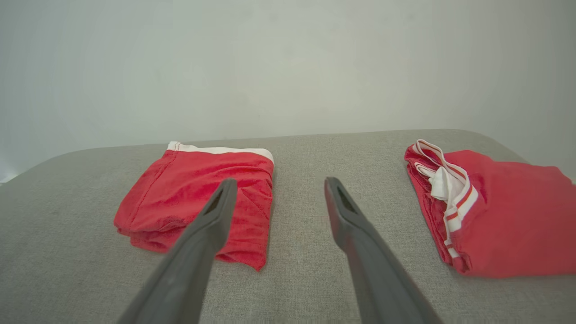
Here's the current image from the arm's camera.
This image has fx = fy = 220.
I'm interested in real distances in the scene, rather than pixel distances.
The Euclidean distance from point x=373, y=273 to point x=343, y=275 measures 6 inches.
The Euclidean distance from point x=454, y=29 to point x=228, y=136 measures 25 inches.
The Euclidean distance from point x=500, y=22 to point x=472, y=59 measures 3 inches.
Depth-wise, of point x=228, y=136 and point x=373, y=273, the nearer is point x=373, y=273.
From where the picture was taken, point x=371, y=64 is about 21 inches away.
Between point x=500, y=22 and point x=343, y=275, the one lying at greater depth is point x=500, y=22.
Point x=472, y=59 lies at roughly 20 inches from the camera.
